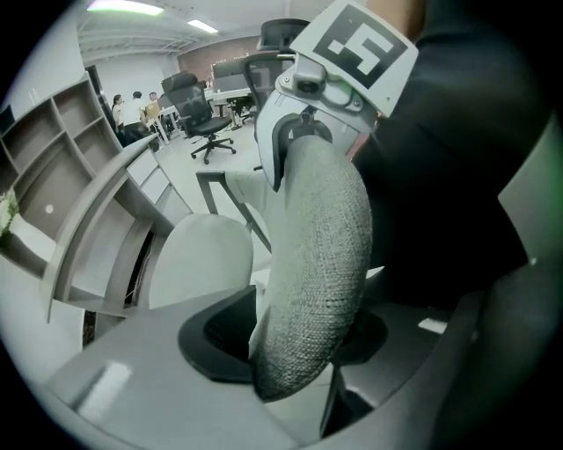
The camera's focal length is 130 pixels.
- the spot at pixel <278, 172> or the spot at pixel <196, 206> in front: the spot at pixel <278, 172>
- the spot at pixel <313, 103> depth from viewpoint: 101 mm
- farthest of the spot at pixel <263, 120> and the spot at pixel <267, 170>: the spot at pixel <267, 170>
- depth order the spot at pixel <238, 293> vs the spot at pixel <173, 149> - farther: the spot at pixel <173, 149>
